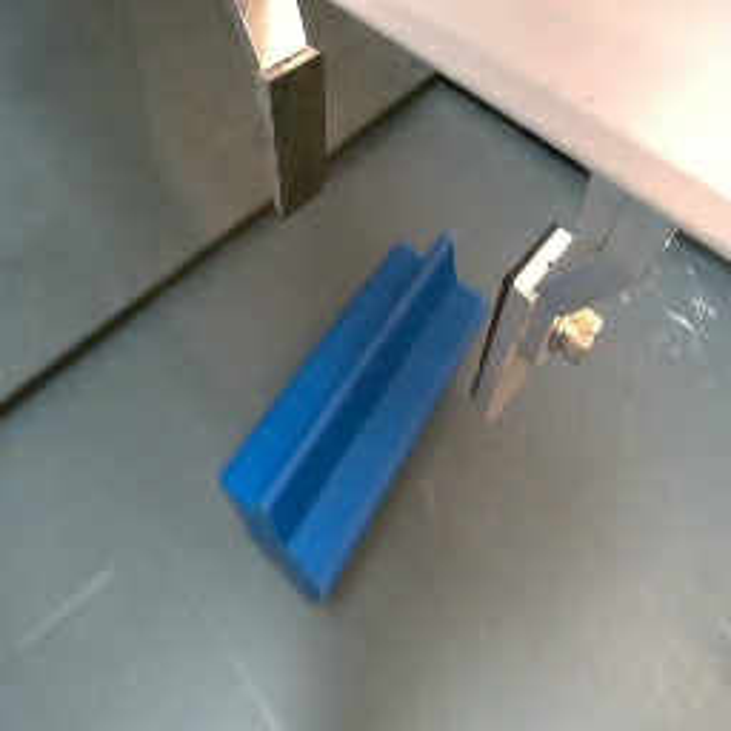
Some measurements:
For the point at <515, 324> versus the point at <235, 192>, the deeper object is the point at <235, 192>.
Looking through the camera, the point at <529, 538> is about 6.2 inches away.
From where the picture was taken, the point at <629, 244> is about 3.4 inches away.
Between the point at <629, 475> and the point at <64, 649>, the nearer to the camera turns out to be the point at <64, 649>.
The range from the camera to the point at <321, 421> is 5.1 inches.
